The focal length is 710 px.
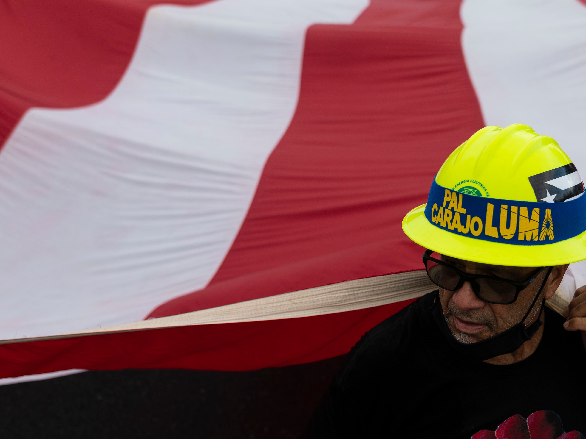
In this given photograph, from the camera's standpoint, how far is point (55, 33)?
3.90 meters

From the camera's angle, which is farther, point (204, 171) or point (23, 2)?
point (23, 2)

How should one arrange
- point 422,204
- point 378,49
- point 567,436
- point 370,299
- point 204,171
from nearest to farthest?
point 567,436 < point 370,299 < point 422,204 < point 204,171 < point 378,49

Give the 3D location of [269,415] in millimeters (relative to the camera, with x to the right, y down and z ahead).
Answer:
(-94, 858, 3150)

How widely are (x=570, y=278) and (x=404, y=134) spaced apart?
55.9 inches

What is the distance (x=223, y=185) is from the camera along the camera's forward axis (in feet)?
9.29

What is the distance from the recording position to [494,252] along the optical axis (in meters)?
1.19

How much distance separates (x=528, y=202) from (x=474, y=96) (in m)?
2.25

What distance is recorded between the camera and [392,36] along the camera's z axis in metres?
3.75

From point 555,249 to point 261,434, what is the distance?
2117 millimetres

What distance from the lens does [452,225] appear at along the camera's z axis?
1.24m

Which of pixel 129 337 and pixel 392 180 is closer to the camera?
pixel 129 337

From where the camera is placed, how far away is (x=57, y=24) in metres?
3.95

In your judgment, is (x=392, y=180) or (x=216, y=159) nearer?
(x=392, y=180)

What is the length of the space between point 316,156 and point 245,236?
22.5 inches

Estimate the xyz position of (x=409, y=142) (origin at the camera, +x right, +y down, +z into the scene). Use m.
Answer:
(0.49, -0.33, 2.95)

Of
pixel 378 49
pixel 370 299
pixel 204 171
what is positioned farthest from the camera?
pixel 378 49

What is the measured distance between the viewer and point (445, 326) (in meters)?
1.30

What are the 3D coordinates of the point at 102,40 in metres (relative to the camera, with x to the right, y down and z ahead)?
(-1.01, -0.97, 3.97)

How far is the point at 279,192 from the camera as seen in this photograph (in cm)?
270

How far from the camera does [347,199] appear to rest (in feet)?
8.20

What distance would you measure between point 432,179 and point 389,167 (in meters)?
0.19

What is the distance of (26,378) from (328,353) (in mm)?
876
